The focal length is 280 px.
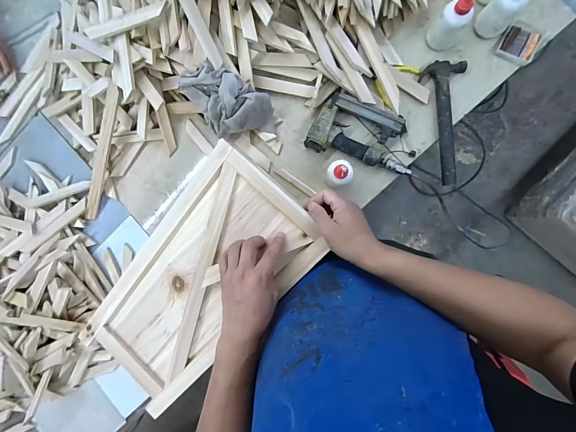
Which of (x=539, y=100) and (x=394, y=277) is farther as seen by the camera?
(x=539, y=100)

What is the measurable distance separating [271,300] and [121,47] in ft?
1.973

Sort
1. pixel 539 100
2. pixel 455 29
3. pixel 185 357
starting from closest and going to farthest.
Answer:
1. pixel 185 357
2. pixel 455 29
3. pixel 539 100

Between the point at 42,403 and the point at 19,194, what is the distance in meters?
0.585

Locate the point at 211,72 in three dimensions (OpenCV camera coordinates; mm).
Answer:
(-158, -296, 557)

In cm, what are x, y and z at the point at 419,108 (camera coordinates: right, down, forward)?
(30.2, -24.9, 64.6)

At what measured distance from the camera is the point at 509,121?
1220mm

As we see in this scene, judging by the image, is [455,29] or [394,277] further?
[455,29]

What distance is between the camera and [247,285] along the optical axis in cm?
39.0

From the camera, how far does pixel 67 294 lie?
2.197 feet

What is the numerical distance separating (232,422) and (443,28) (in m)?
0.782

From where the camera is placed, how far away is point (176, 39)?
570 millimetres

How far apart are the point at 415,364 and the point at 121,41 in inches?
29.37

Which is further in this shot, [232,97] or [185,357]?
[232,97]

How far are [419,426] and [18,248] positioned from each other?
936mm

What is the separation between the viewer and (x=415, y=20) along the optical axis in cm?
62.8

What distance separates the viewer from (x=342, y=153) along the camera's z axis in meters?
0.665

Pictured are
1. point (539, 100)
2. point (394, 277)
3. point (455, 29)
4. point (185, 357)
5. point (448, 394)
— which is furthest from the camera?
point (539, 100)

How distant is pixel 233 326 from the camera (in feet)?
1.270

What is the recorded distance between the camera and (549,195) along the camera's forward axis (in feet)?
3.337

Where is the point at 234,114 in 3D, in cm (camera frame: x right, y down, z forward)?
(-12.1, -22.6, 60.7)

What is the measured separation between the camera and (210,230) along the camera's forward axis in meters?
0.474

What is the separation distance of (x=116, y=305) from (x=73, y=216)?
0.373 m
